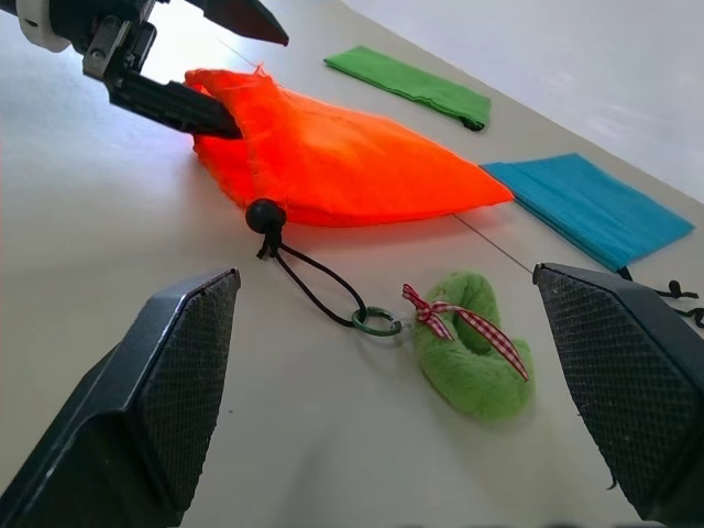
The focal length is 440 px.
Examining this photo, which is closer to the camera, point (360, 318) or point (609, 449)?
point (609, 449)

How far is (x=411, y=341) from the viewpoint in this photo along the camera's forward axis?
0.205 metres

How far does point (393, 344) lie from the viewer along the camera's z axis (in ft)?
0.659

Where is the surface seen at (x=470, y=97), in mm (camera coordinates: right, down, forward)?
(163, -219, 567)

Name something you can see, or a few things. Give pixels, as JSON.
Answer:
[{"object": "black cord", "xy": [320, 285]}]

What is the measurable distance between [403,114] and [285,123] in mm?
256

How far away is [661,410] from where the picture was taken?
6.3 centimetres

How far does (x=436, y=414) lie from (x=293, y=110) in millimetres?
200

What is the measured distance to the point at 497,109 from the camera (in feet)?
1.960

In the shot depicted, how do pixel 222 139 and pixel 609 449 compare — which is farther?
pixel 222 139

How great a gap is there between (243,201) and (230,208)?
1.1 cm

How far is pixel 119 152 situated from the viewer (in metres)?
0.260

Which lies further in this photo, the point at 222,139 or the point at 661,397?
the point at 222,139

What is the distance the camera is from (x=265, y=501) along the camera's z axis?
13.3cm

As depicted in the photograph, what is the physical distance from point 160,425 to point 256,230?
0.523 feet

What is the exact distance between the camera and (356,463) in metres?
0.152

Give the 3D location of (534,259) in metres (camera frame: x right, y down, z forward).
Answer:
(0.134, -0.003, 0.308)

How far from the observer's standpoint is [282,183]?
0.228 metres
